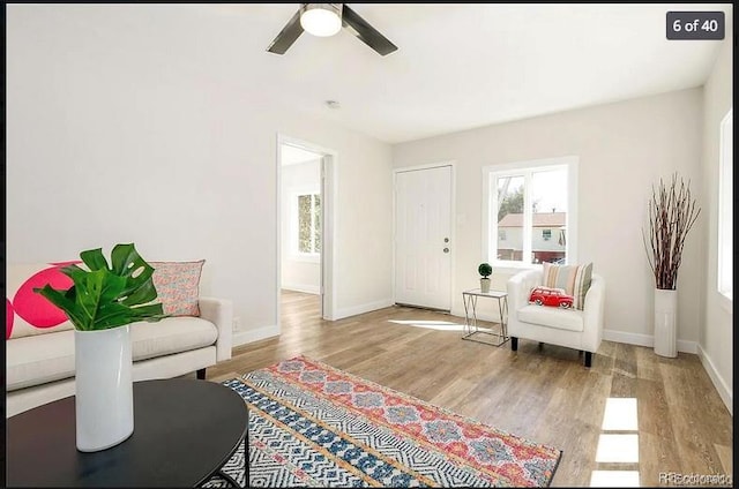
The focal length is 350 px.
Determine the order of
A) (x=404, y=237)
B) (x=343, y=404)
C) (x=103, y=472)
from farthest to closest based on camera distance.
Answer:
(x=404, y=237) > (x=343, y=404) > (x=103, y=472)

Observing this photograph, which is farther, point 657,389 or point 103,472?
point 657,389

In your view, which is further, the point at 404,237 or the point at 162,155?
the point at 404,237

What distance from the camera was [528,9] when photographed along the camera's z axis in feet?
6.64

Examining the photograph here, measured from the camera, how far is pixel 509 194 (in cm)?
410

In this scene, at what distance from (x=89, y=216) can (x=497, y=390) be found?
9.94 feet

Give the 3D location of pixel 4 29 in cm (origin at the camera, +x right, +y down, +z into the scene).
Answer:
(-106, -62, 101)

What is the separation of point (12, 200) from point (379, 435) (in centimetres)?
260

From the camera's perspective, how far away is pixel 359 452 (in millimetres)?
1595

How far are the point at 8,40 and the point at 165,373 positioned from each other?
87.3 inches

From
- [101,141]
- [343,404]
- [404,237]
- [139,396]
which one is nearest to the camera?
[139,396]

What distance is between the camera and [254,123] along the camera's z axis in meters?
3.41

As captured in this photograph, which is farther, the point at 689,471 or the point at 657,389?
the point at 657,389

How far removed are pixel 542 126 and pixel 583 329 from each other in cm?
225

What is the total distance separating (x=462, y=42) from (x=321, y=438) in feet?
8.21

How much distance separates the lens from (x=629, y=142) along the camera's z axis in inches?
130

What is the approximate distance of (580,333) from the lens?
8.75 ft

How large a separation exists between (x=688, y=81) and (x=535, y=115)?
1.23 metres

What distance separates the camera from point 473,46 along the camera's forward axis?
2.36 m

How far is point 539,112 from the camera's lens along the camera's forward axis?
365 cm

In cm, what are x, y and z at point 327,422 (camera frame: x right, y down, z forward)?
(-22, 94, 186)

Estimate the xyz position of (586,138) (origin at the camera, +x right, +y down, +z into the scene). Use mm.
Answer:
(2176, -1062, 3525)

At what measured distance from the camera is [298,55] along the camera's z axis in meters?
2.56
